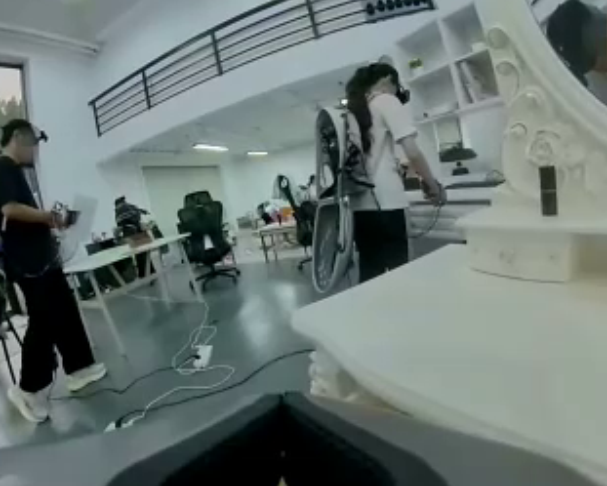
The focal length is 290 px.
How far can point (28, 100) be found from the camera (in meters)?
3.620

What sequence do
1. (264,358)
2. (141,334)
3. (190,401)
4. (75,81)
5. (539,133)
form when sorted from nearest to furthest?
(539,133) → (190,401) → (264,358) → (141,334) → (75,81)

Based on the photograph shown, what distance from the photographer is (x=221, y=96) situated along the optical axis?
156.09 inches

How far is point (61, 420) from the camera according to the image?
1243 millimetres

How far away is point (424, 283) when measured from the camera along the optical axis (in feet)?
1.588

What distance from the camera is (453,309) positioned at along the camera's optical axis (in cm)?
38.2

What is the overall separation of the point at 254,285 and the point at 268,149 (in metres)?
2.940

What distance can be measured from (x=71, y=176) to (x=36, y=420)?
15.457 ft

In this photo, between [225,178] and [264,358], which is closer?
[264,358]

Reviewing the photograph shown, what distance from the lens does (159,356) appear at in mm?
1916

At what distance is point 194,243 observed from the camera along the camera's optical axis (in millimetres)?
3184

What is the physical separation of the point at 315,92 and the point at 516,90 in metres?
4.183

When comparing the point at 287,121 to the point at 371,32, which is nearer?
the point at 371,32

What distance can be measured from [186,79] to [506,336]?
507.1 cm

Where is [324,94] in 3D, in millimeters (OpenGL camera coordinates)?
(345, 2242, -4205)

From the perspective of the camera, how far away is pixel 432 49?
5.886 ft

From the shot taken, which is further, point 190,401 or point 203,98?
point 203,98

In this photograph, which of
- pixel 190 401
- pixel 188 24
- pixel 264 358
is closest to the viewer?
pixel 190 401

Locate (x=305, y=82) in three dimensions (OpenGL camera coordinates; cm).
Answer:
(4.8, 216.3, -371.7)

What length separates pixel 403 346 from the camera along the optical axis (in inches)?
12.78

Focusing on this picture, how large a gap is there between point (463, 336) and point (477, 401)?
0.357 ft

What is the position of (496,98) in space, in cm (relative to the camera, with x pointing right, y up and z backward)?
(116.0, 85.6, -151.1)

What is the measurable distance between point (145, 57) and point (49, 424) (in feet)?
17.705
